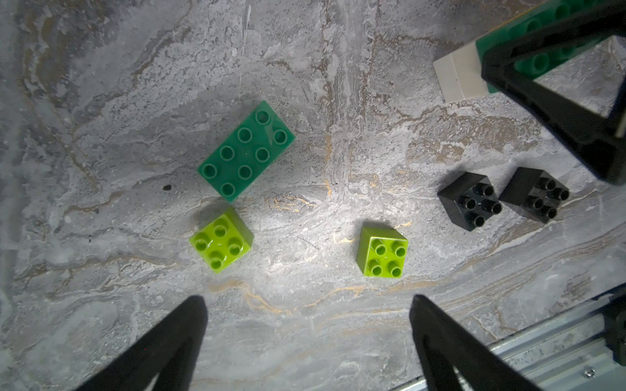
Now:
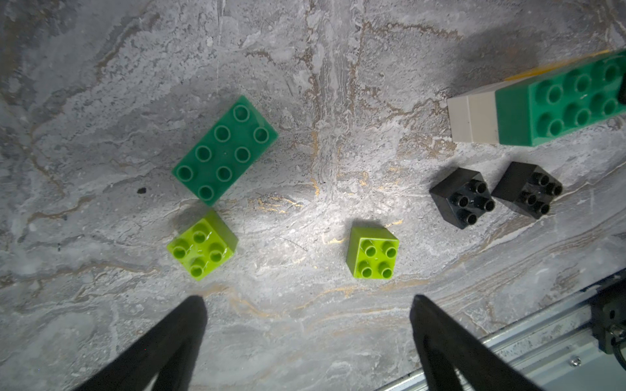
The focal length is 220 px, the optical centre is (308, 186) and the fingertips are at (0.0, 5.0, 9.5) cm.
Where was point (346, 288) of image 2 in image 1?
[356, 287]
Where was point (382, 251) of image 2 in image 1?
[391, 250]
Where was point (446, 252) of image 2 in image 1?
[454, 254]
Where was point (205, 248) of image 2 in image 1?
[224, 242]
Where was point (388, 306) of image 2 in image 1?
[397, 307]
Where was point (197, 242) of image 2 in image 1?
[218, 236]
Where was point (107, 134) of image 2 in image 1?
[139, 135]
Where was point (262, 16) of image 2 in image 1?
[282, 30]
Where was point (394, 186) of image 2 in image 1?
[403, 189]
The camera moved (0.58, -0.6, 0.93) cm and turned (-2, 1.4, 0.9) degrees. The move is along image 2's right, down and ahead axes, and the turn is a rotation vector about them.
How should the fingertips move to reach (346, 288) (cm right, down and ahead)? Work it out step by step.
Match in image 1: (356, 287)
Lens distortion: small
With the camera's turn undone = (356, 287) rotated by (2, -1.4, -0.9) degrees = (351, 277)
Shift in y = 277 − 288 = -11 px
Pixels from centre = 277 − 186 = 91 px
Depth = (focal length × move down − pixels from centre × move ahead) ÷ shift = (220 × (-0.6) − 91 × 0.93) ÷ (-11) = (-132 − 84.63) ÷ (-11) = -216.63 ÷ (-11) = 19.7 cm
Right of the camera ≈ 3.4 cm
Down from the camera ≈ 8.6 cm
From the fingertips = (right, down, depth) − fingertips = (3.4, 8.6, 19.7) − (0.0, 5.0, 9.5) = (3.4, 3.6, 10.2) cm
Would the fingertips close on that exact spot? no
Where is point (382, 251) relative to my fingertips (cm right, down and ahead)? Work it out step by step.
Match in image 1: (391, 250)
Lens distortion: small
With the camera's turn undone = (391, 250) rotated by (2, -1.4, -0.9) degrees = (385, 240)
Shift in y = 240 − 251 = -11 px
Pixels from centre = 240 − 186 = 54 px
Depth = (focal length × move down − pixels from centre × move ahead) ÷ shift = (220 × (-0.6) − 54 × 0.93) ÷ (-11) = (-132 − 50.22) ÷ (-11) = -182.22 ÷ (-11) = 16.6 cm
Right of the camera ≈ 5.5 cm
Down from the camera ≈ 4.6 cm
From the fingertips = (right, down, depth) − fingertips = (5.5, 4.6, 16.6) − (0.0, 5.0, 9.5) = (5.5, -0.4, 7.1) cm
Would the fingertips close on that exact spot? no
